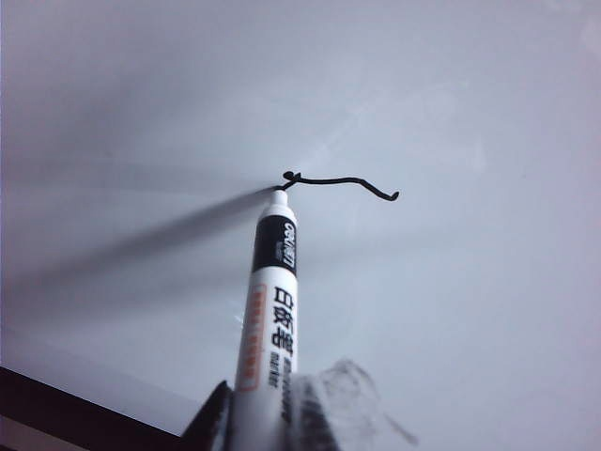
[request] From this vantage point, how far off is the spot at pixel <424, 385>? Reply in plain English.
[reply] The depth is 0.246 m.
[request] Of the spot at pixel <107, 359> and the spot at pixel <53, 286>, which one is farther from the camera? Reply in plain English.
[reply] The spot at pixel <107, 359> is the more distant one.
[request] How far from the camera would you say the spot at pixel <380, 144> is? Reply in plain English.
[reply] Close to 0.157 m.
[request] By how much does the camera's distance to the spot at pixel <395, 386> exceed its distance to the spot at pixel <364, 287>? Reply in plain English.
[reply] Estimated 0.047 m.
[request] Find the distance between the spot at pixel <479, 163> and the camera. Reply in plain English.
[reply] I'd estimate 0.152 m.
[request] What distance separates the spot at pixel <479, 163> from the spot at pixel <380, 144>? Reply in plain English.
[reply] I get 0.035 m.
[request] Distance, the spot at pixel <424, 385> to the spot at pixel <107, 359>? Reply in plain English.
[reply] Somewhere around 0.239 m.
